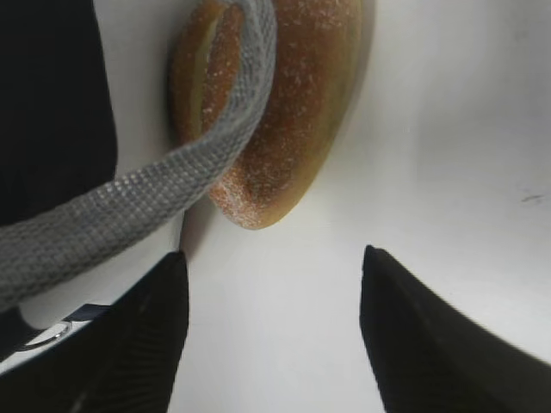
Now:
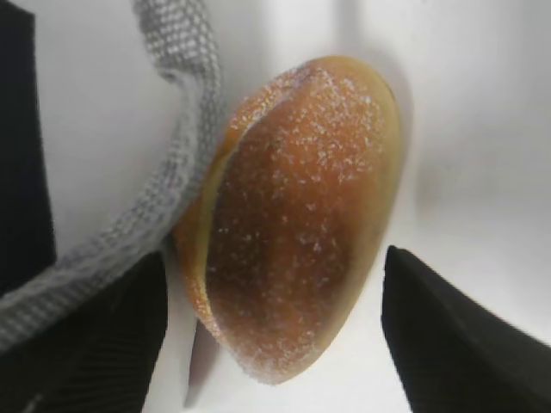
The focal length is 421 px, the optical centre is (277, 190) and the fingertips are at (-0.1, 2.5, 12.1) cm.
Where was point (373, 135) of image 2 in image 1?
out of view
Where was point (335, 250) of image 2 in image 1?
[311, 86]
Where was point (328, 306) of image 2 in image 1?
[306, 137]
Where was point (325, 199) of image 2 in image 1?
[303, 40]
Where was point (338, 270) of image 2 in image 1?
[314, 104]
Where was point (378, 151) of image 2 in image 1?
[346, 12]
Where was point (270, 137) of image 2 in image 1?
out of view
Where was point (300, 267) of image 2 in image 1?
[284, 96]
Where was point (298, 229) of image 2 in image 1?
[282, 63]
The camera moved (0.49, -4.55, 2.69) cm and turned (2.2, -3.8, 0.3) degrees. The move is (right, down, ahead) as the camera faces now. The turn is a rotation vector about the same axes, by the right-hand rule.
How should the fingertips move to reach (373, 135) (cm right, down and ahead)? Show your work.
Same point in image 1: out of view, so can't triangulate
Estimated depth ≈ 12.1 cm
Right of the camera = (x − centre x) × depth ÷ focal length = (373 − 277) × 12.1 ÷ 421 = 2.8 cm
Down from the camera = (y − centre y) × depth ÷ focal length = (135 − 190) × 12.1 ÷ 421 = -1.6 cm
Offset = (right, down, depth) − fingertips = (2.8, -1.6, 12.1) − (-0.1, 2.5, 12.1) = (2.9, -4.1, 0.0) cm
Between the fingers? no
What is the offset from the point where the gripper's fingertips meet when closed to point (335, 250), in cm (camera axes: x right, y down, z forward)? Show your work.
Same point in image 1: (311, 86)
Lens distortion: small
Corrected for the turn = (311, 86) rotated by (-2.2, 3.8, -0.3) degrees = (338, 102)
Parallax in y = 102 − 250 = -148 px
Pixels from centre = 102 − 190 = -88 px
Depth = (focal length × move down − pixels from centre × move ahead) ÷ parallax = (421 × (-4.55) − (-88) × 2.69) ÷ (-148) = (-1915.55 − (-236.72)) ÷ (-148) = -1678.83 ÷ (-148) = 11.3 cm
Right of the camera = (x − centre x) × depth ÷ focal length = (335 − 277) × 11.3 ÷ 421 = 1.6 cm
Down from the camera = (y − centre y) × depth ÷ focal length = (250 − 190) × 11.3 ÷ 421 = 1.6 cm
Offset = (right, down, depth) − fingertips = (1.6, 1.6, 11.3) − (-0.1, 2.5, 12.1) = (1.7, -0.9, -0.8) cm
Between the fingers? maybe
